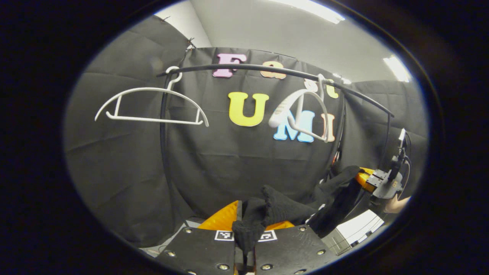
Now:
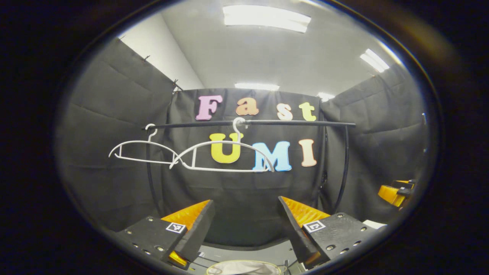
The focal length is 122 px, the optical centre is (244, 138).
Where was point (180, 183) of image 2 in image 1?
[189, 149]
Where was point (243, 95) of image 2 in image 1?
[268, 58]
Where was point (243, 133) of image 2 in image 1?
[269, 95]
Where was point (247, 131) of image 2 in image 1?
[272, 94]
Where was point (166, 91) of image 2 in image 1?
[179, 48]
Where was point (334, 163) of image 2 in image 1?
[348, 143]
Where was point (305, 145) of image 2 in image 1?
[327, 119]
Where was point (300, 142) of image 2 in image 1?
[322, 115]
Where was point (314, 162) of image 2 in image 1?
[332, 137]
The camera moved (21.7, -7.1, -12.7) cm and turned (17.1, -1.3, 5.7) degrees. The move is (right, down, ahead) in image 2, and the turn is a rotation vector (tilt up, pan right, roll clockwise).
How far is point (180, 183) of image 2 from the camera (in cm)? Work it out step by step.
Match in image 1: (189, 149)
Lens distortion: too large to triangulate
Estimated depth ≈ 101.5 cm
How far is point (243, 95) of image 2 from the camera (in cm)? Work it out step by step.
Match in image 1: (268, 58)
Lens distortion: too large to triangulate
Estimated depth ≈ 134.1 cm
